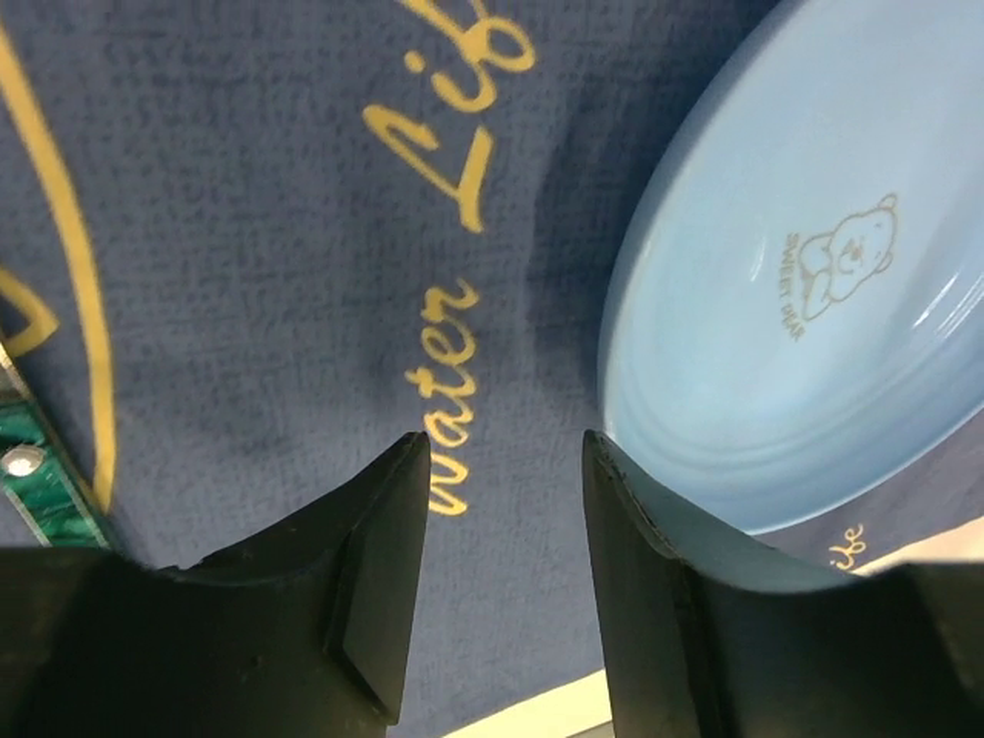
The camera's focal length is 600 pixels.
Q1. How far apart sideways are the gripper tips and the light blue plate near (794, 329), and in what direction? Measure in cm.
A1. Right: 9.5 cm

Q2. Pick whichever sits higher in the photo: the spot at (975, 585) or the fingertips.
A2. The fingertips

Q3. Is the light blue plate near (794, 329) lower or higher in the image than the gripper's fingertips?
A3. Higher

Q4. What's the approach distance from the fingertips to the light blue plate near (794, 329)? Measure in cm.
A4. 5.6 cm

